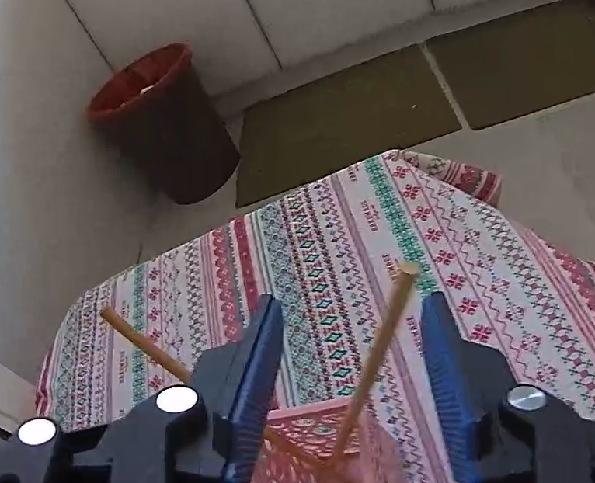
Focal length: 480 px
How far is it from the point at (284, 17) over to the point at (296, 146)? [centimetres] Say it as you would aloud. thirty-one centimetres
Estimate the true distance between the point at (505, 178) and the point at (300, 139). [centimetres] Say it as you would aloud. forty-nine centimetres
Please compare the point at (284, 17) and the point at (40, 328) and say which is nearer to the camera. the point at (40, 328)
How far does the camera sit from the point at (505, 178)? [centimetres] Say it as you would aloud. seventy-six centimetres
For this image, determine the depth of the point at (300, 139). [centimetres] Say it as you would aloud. one hundred eight centimetres
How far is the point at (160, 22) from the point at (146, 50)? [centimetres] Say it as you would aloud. nine centimetres
